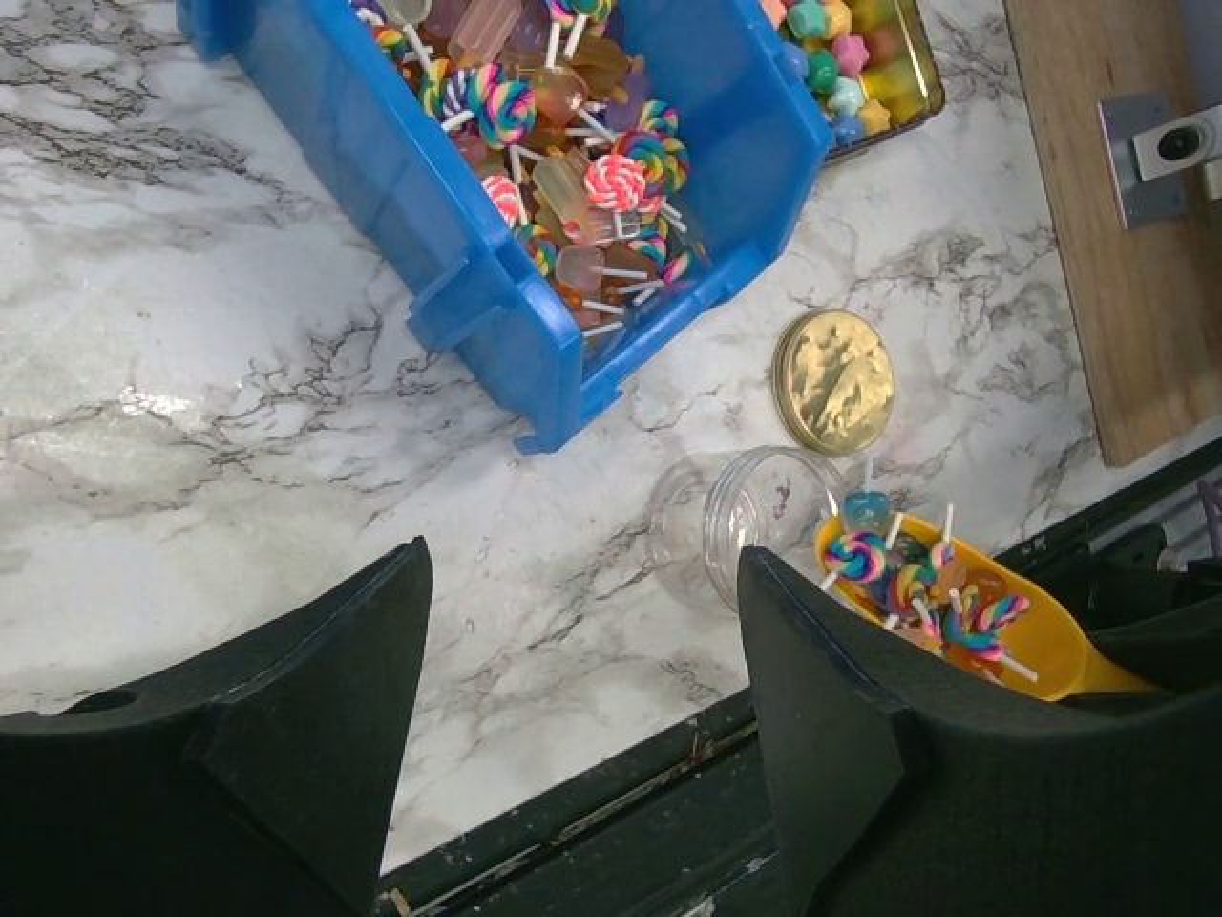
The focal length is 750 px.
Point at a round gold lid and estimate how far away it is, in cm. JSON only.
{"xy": [833, 381], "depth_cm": 42.3}
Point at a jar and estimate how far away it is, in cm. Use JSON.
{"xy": [718, 505], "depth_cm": 39.6}
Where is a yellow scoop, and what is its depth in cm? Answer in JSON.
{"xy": [1045, 639], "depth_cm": 32.6}
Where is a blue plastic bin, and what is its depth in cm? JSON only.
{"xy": [753, 128], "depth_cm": 30.1}
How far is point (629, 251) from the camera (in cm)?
33.9
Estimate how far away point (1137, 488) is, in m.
0.592
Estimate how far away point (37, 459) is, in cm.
25.8
